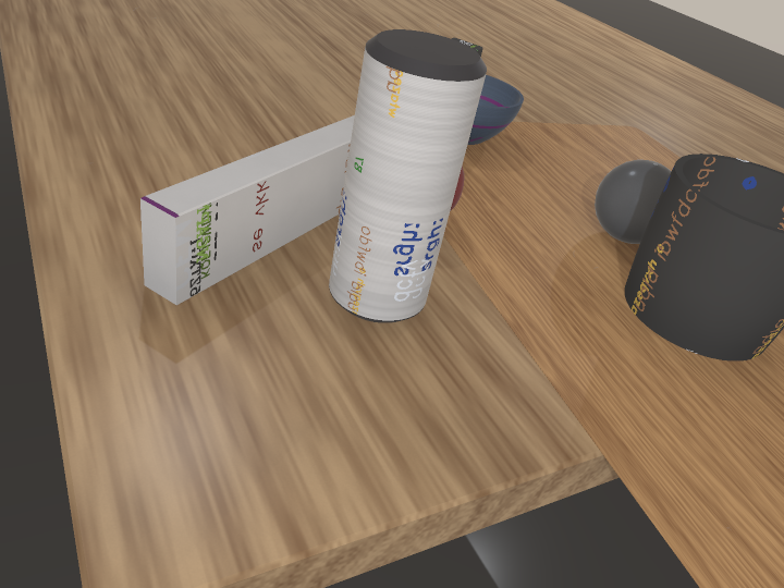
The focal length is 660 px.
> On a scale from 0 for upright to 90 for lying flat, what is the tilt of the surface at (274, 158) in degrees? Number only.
90
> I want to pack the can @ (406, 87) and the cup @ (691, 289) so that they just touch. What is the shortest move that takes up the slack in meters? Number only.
0.124
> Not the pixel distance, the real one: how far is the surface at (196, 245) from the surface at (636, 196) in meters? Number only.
0.276
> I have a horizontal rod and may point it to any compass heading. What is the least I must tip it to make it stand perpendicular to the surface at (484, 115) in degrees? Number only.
10
